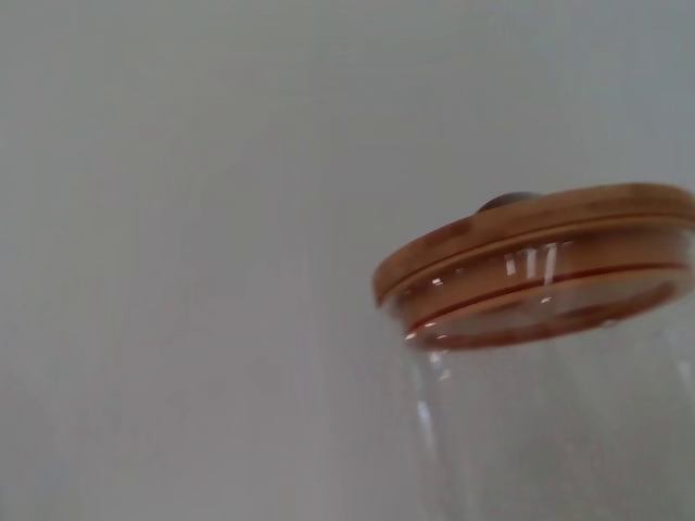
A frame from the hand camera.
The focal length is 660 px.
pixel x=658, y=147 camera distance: 422 mm
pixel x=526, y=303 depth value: 274 mm
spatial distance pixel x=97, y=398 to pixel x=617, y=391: 327 mm
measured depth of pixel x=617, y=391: 365 mm
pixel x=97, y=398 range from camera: 444 mm
